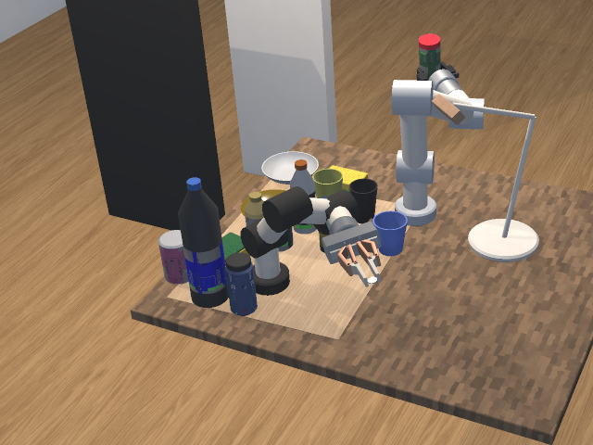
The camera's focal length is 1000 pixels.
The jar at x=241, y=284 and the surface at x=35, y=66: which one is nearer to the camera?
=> jar at x=241, y=284
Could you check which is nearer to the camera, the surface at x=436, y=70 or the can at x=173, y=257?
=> can at x=173, y=257
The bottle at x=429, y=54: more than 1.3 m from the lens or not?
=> yes
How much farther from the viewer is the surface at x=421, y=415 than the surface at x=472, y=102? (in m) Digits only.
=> 0.4
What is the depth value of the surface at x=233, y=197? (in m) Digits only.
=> 4.1
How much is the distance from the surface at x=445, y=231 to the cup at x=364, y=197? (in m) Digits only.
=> 0.2
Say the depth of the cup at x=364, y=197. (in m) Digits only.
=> 2.5
